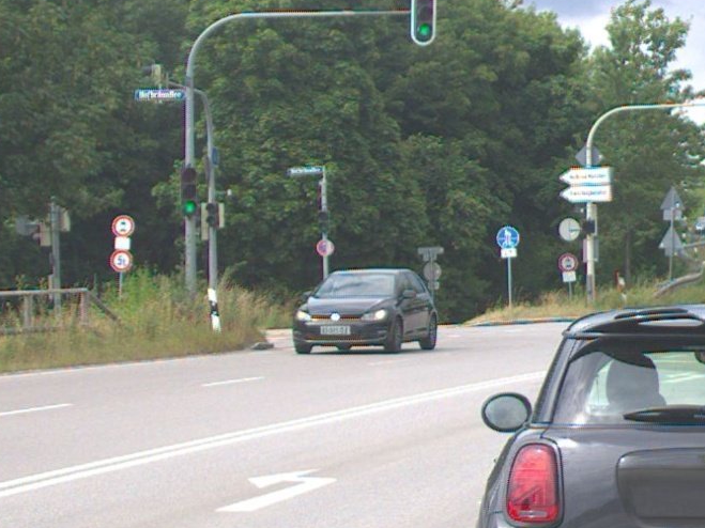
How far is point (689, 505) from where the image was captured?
40.0ft

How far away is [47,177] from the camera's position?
66987 mm

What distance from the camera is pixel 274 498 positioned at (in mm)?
25154

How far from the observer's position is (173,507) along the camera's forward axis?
23848 mm
